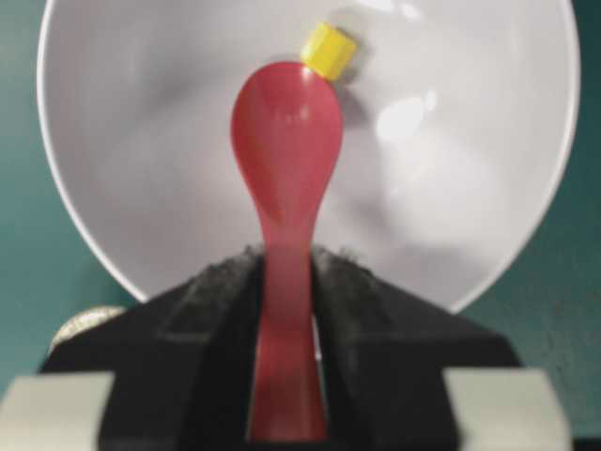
Point to the spoon. (x=284, y=149)
Is a bowl in the frame? Yes.
What's the z-distance of point (x=132, y=248) from the camera? About 7.6 in.
